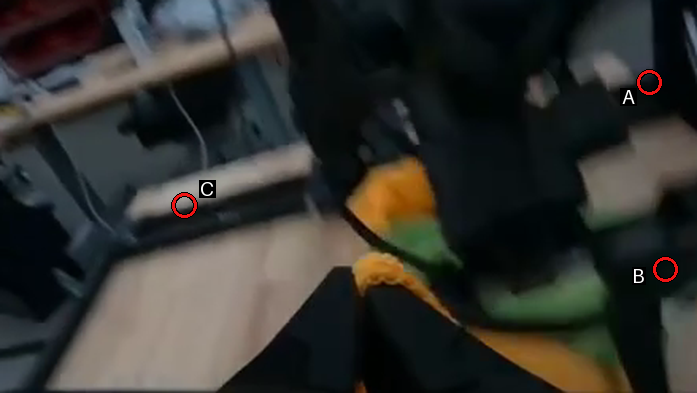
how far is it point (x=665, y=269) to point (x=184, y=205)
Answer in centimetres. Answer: approx. 66.7 centimeters
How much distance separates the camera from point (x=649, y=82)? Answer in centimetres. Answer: approx. 60.8 centimeters
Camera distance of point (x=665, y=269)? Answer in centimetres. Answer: approx. 20.4 centimeters
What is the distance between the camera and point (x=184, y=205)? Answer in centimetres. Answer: approx. 76.0 centimeters
